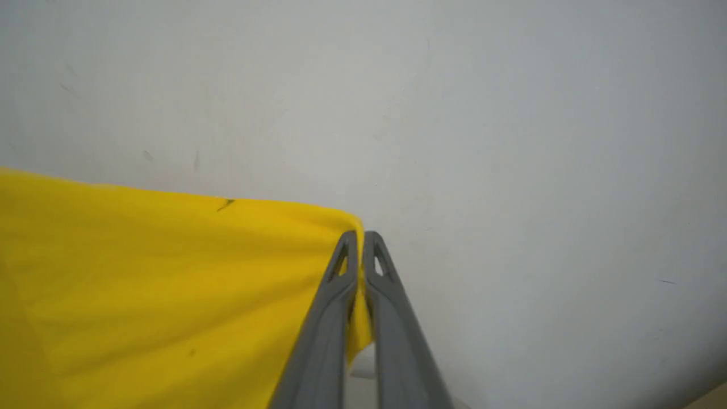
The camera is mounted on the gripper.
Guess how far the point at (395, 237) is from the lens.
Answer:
About 386 millimetres.
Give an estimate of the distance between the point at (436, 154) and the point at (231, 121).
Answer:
I'd say 241 millimetres.
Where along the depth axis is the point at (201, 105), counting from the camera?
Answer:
The depth is 311 millimetres.
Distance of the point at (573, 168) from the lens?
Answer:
The point at (573, 168) sits about 344 millimetres away.
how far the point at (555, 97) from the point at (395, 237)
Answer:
Looks like 249 millimetres.
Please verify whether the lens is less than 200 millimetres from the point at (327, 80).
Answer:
no
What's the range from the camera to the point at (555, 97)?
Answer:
It's 302 millimetres away.
